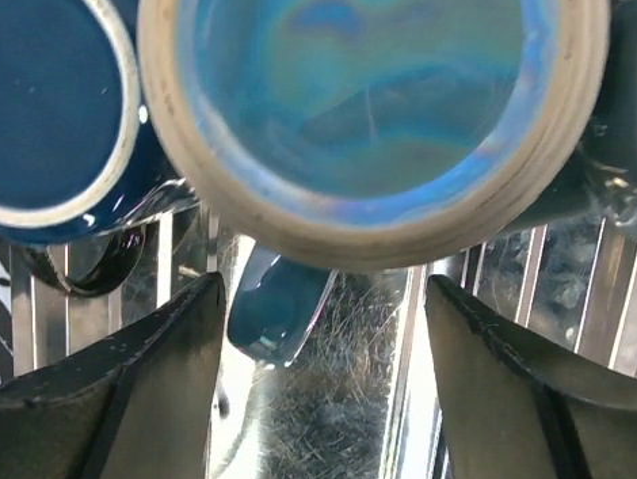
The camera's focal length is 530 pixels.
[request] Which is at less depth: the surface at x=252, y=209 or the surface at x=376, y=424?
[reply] surface at x=252, y=209
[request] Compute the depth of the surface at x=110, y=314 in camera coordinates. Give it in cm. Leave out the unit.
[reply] 24.1
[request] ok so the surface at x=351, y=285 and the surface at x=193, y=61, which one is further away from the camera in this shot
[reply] surface at x=351, y=285
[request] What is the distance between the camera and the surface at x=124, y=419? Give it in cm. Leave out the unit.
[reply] 7.6
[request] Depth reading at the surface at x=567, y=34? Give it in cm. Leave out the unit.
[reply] 8.2
